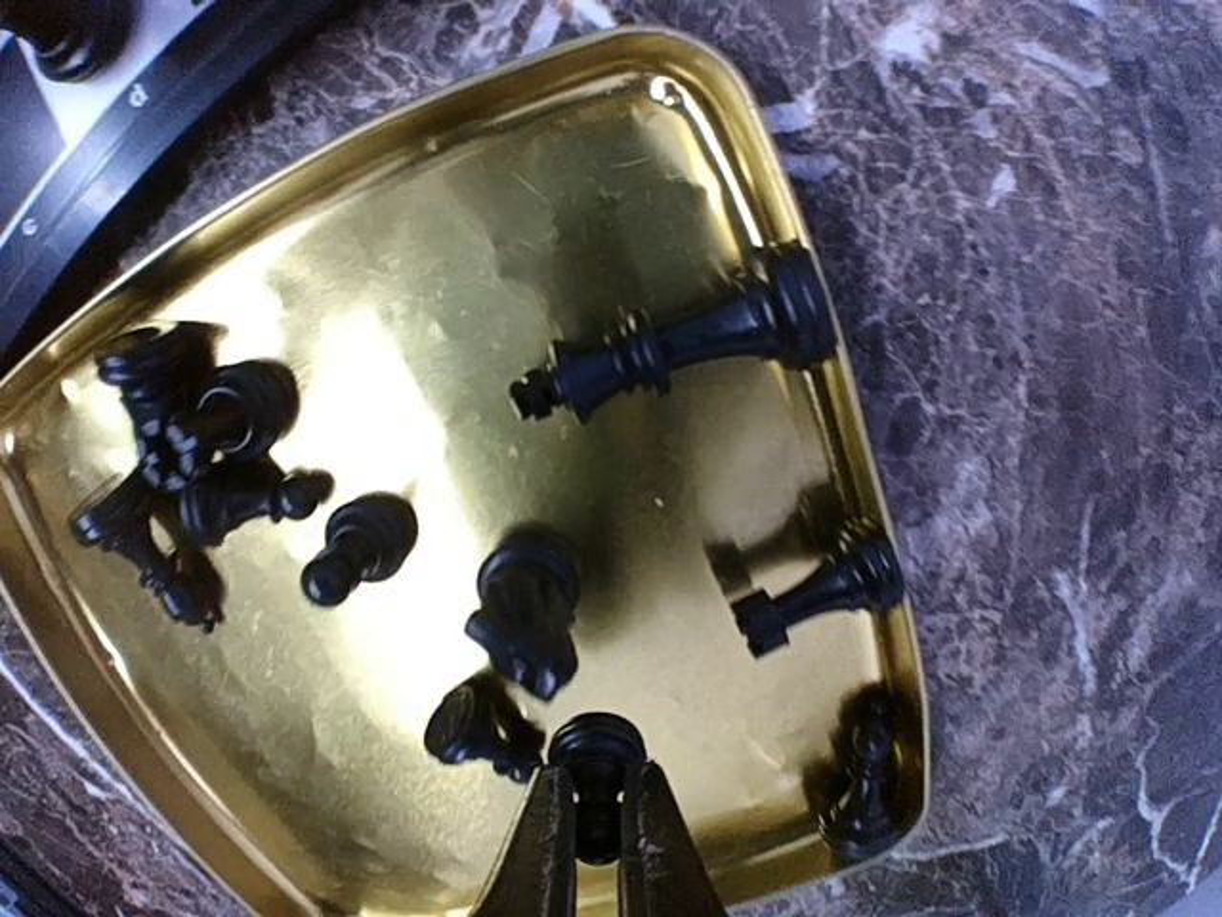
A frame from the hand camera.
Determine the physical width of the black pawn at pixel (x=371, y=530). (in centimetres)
1.4 centimetres
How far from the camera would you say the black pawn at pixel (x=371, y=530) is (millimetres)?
106 millimetres
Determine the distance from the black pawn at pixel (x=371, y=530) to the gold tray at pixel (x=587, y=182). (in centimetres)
6.7 centimetres
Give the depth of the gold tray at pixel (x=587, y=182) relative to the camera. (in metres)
0.095 metres
